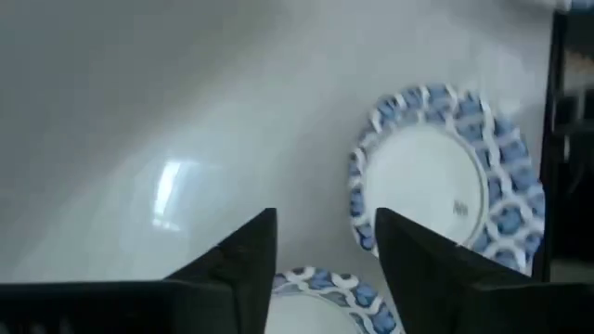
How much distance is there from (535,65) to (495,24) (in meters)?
0.067

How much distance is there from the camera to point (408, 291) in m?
0.081

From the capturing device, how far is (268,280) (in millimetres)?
88

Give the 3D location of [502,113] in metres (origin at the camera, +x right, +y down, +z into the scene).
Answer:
(0.219, -0.061, 0.322)

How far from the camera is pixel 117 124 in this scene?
0.247 metres

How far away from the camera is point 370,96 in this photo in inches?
11.62

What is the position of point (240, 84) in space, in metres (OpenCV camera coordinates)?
(-0.053, -0.077, 0.272)

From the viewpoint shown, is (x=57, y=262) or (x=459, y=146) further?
(x=459, y=146)

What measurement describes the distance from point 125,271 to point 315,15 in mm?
285

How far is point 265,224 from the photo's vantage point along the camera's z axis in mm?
89

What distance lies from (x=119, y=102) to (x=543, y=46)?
0.458 meters

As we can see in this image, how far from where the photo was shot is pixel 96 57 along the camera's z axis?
0.829ft

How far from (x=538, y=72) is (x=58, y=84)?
19.09 inches

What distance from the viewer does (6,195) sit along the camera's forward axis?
0.224 meters

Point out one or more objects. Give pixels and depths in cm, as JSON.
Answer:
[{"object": "patterned bowl", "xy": [445, 181], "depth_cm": 29.2}]

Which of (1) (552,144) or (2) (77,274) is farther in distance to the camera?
(1) (552,144)

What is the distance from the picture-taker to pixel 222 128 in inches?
10.33
